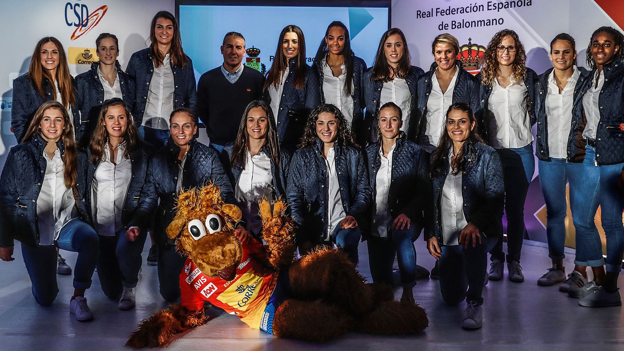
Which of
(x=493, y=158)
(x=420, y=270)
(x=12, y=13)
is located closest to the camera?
(x=493, y=158)

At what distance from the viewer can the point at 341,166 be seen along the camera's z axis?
3436mm

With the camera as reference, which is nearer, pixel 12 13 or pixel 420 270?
pixel 420 270

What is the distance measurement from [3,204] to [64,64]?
1.11 meters

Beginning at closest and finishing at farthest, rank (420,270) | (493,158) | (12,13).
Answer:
1. (493,158)
2. (420,270)
3. (12,13)

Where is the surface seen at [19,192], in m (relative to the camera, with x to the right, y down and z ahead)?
(-1.65, 0.10, 3.16)

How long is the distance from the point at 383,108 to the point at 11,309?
2.44 meters

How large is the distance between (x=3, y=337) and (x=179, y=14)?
12.8 ft

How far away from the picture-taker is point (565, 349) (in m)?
2.60

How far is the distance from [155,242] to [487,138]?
2.37 m

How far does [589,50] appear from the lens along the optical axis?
3.49 metres

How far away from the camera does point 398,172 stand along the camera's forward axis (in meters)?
3.42

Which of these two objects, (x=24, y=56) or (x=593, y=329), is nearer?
(x=593, y=329)

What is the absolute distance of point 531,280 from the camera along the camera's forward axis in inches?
151

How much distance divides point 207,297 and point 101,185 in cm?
108

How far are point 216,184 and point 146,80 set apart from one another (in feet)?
3.50

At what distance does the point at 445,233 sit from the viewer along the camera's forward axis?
3291 millimetres

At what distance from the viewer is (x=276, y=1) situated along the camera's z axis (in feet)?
19.2

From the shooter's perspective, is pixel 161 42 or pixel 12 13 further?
pixel 12 13

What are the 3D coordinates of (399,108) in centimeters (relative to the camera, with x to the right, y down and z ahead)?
(56, -43, 359)

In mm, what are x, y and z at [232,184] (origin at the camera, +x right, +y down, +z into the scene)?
(-498, 58, 3539)

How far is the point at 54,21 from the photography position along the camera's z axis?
17.1ft

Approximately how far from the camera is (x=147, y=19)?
5.48 metres
